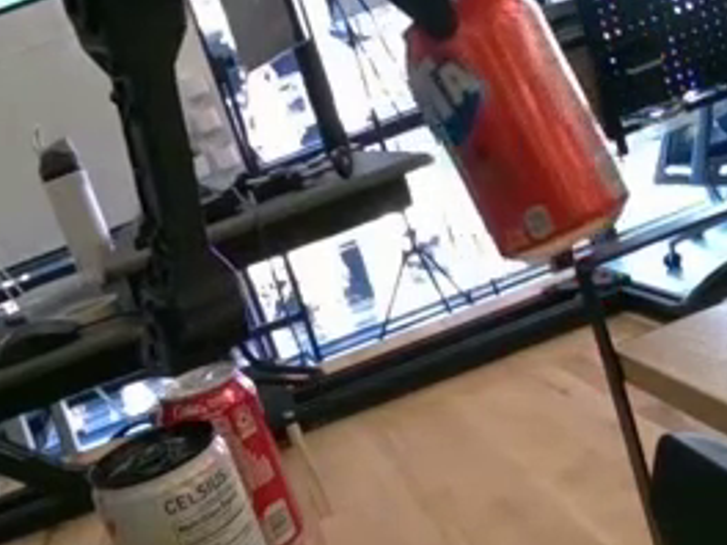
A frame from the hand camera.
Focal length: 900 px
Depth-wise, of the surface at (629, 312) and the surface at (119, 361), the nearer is the surface at (629, 312).
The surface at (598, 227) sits 40.5 cm from the camera.
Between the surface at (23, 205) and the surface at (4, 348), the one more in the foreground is the surface at (4, 348).
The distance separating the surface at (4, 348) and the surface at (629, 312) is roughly 86.3 cm.
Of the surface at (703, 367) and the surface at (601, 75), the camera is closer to the surface at (703, 367).
